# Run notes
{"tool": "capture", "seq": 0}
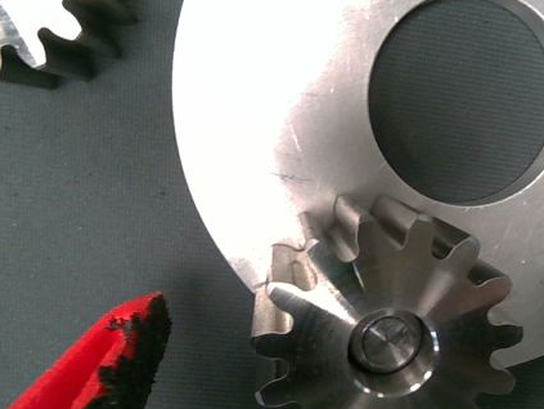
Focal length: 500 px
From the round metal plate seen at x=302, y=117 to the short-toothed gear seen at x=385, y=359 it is 5.5cm.
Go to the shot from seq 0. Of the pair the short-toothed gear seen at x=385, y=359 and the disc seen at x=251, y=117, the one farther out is the disc.
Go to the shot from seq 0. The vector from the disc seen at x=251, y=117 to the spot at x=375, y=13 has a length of 3.6cm.
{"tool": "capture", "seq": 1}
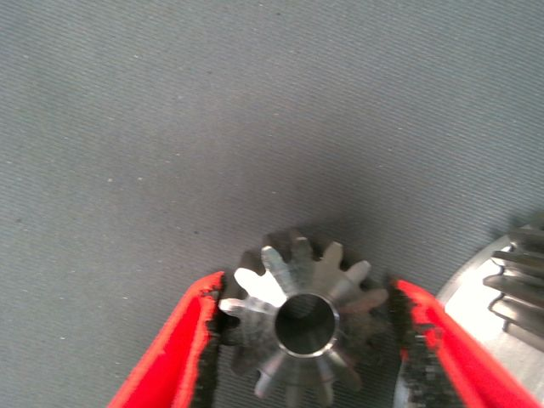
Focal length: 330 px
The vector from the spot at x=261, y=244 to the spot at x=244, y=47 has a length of 6.0cm.
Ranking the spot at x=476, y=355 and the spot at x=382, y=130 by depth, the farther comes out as the spot at x=382, y=130.
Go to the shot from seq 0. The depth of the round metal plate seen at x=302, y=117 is 11.4cm.
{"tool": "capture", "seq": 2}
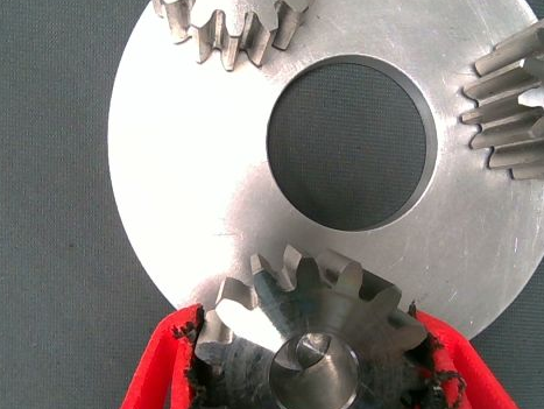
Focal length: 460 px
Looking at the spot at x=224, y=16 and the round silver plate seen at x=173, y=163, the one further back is the round silver plate seen at x=173, y=163.
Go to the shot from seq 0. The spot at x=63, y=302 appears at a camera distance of 13.0cm.
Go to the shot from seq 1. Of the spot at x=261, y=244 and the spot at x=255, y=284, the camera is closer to the spot at x=255, y=284.
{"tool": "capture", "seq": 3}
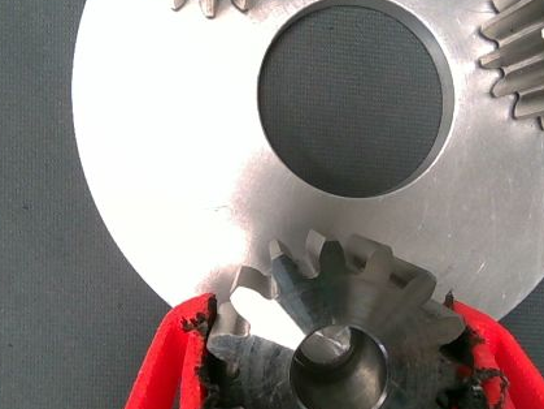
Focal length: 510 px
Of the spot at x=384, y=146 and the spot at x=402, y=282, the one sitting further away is the spot at x=384, y=146.
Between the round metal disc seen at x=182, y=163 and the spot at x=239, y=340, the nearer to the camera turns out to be the spot at x=239, y=340.
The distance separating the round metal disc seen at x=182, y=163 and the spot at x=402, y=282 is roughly 6.3cm.
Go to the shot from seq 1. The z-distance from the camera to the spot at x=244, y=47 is 10.0cm.
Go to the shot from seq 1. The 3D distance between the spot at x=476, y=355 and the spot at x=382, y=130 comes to 6.6cm.
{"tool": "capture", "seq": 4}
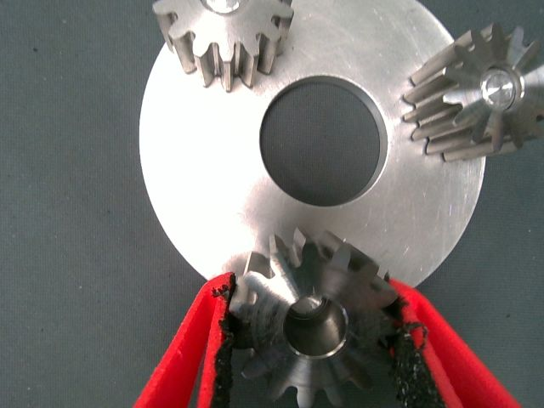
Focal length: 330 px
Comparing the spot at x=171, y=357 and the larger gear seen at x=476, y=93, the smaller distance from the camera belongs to the spot at x=171, y=357.
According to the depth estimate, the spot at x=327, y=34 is 12.9cm from the camera.
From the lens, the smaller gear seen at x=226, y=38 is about 10.1cm away.
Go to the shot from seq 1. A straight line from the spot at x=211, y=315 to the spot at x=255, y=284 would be 1.2cm long.
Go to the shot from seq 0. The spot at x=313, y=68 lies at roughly 11.2cm from the camera.
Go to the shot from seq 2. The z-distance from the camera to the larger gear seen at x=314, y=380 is 7.7cm.
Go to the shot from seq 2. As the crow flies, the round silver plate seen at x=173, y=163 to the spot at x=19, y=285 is 5.7cm.
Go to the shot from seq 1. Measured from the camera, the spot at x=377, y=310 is 8.4cm away.
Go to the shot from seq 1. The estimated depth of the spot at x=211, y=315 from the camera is 7.7cm.
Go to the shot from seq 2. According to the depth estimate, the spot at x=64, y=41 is 12.7cm from the camera.
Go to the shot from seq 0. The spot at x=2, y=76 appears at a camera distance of 9.8cm.
